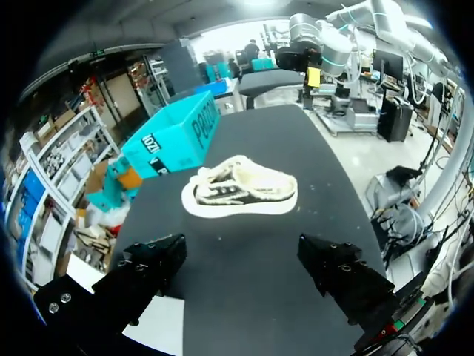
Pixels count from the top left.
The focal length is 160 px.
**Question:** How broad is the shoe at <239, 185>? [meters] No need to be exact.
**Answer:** 0.12 m

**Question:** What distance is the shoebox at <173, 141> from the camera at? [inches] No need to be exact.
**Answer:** 17 in

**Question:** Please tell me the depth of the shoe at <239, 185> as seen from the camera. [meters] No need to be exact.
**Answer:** 0.27 m

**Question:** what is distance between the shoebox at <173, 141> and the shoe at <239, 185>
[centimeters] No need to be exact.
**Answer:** 28 cm

